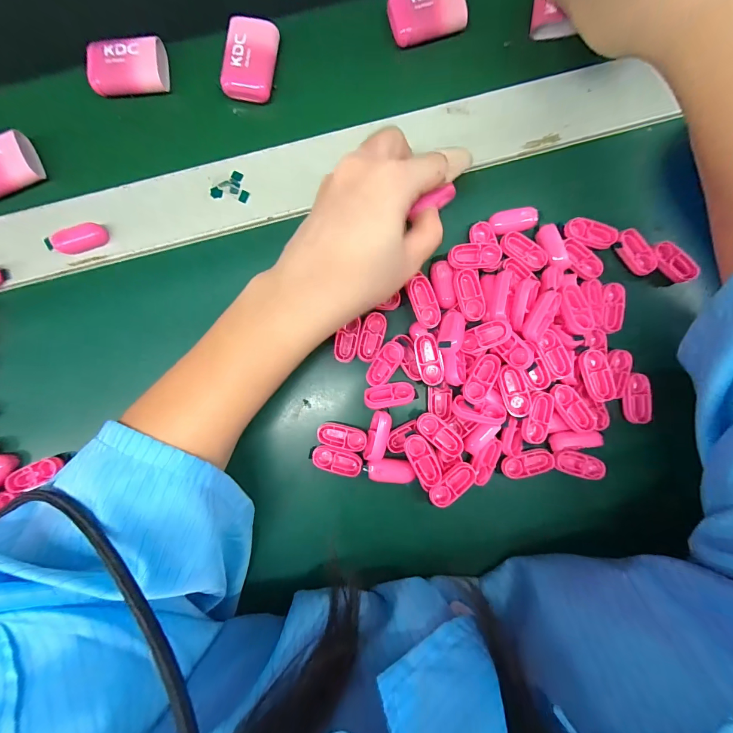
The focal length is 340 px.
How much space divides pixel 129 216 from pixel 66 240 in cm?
4.2

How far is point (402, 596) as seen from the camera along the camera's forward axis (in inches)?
7.90

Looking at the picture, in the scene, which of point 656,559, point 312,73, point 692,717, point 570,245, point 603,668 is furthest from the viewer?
point 312,73

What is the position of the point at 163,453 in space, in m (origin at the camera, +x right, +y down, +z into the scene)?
(-0.099, 0.043, 0.168)

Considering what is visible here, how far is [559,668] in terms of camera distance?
0.551 ft

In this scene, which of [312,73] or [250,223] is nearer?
[250,223]

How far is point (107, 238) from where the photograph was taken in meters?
0.241

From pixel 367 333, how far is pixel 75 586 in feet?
0.628

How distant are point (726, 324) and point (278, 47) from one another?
1.122 feet

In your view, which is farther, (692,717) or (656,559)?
(656,559)

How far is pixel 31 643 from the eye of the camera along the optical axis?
0.457 ft

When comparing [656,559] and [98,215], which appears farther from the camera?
[98,215]

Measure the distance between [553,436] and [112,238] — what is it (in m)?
0.336

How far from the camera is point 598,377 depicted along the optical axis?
227mm

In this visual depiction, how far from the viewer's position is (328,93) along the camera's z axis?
282mm

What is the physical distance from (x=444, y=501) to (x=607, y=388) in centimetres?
12.9

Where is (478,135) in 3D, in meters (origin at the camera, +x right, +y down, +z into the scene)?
(0.080, -0.165, 0.245)

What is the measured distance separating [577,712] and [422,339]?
194 mm

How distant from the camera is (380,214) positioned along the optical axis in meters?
0.170

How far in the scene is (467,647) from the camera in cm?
17.3

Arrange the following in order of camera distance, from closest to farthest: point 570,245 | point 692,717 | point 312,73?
1. point 692,717
2. point 570,245
3. point 312,73

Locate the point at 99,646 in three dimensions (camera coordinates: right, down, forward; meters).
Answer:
(-0.111, 0.117, 0.143)

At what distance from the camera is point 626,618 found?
0.542ft
